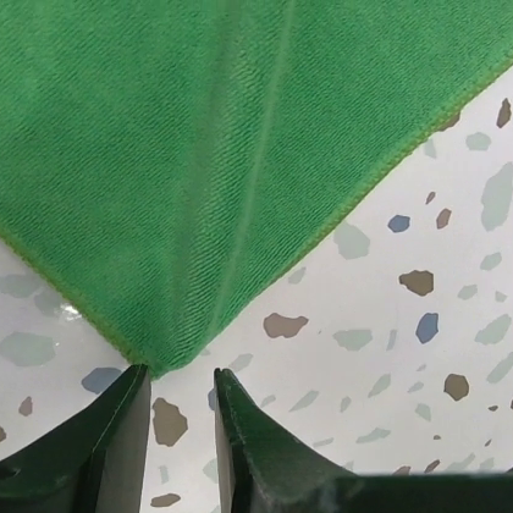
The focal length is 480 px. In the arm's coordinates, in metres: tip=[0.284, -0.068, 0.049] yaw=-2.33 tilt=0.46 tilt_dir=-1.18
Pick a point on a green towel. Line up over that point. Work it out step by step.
Green towel: at (159, 152)
Spot straight below the gripper: (167, 329)
Offset right in the picture ~ 0.000 m
Offset up in the picture ~ 0.063 m
Picture right, in the arm's axes = (cos(yaw), sin(yaw)) = (cos(-2.33), sin(-2.33)) = (-0.688, -0.725)
Picture up, in the arm's axes = (-sin(yaw), cos(yaw)) = (0.725, -0.688)
Move = offset right * picture right + offset up * picture up = 0.000 * (-0.688, -0.725) + 0.063 * (0.725, -0.688) = (0.046, -0.043) m
New position = tip + move = (0.284, -0.068) + (0.046, -0.043) = (0.330, -0.111) m
Distance to move = sqrt(0.046**2 + (-0.043)**2) = 0.063 m
Lined up to begin with (within 0.02 m)? 0.063 >= 0.02, so no
